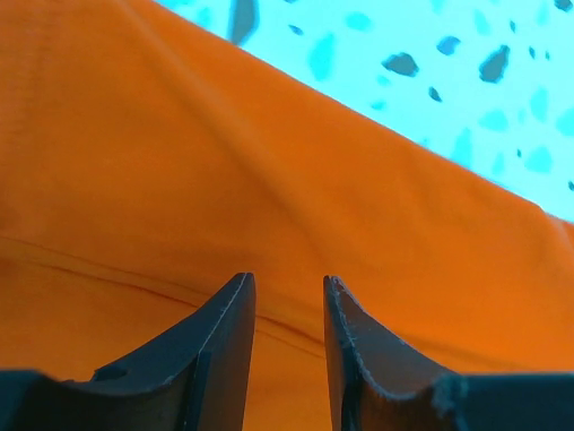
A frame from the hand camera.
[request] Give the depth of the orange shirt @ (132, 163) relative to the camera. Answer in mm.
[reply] 165 millimetres.
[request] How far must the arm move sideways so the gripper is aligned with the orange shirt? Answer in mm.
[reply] Left 59 millimetres.
